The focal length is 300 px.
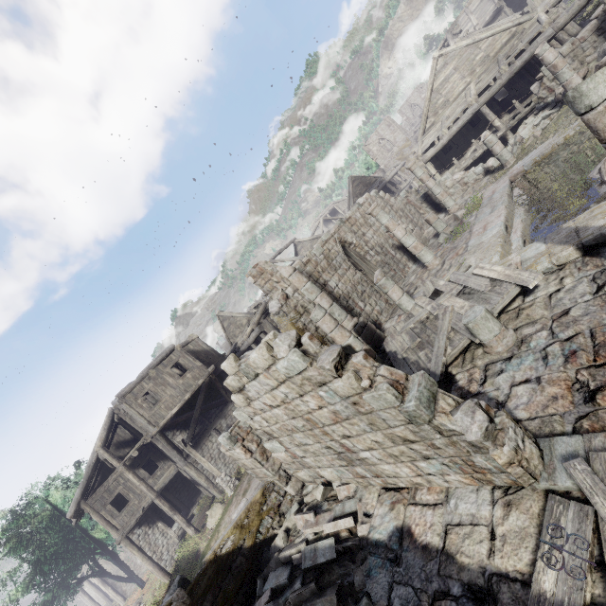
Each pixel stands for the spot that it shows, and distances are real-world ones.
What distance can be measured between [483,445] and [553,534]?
1.07 m

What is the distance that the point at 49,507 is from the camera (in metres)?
25.5

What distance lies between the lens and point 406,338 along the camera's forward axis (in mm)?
9789

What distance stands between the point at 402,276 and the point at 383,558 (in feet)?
43.5

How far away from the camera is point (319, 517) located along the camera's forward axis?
22.2ft

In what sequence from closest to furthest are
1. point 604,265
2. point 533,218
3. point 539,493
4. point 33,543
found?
point 539,493, point 604,265, point 533,218, point 33,543

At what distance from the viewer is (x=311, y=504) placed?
7629 mm

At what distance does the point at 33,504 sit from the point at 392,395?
113ft

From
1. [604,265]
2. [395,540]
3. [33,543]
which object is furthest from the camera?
[33,543]

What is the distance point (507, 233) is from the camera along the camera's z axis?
411 inches

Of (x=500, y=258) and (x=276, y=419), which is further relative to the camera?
(x=500, y=258)

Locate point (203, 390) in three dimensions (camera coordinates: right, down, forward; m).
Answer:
(-6.70, 5.88, 20.33)

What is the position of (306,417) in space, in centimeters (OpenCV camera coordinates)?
(7, 234, 621)

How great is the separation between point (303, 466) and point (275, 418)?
2.01 m

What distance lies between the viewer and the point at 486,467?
4.44 metres

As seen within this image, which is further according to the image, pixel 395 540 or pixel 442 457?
pixel 395 540

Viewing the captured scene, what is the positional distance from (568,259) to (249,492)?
1622 cm

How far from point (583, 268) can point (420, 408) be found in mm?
5303

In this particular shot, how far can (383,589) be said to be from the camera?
16.0ft

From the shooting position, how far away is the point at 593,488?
343 centimetres

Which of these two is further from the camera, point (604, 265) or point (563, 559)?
point (604, 265)

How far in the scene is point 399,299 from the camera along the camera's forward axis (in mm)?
11422

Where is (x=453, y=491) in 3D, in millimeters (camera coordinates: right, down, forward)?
(2525, 3178, 5098)
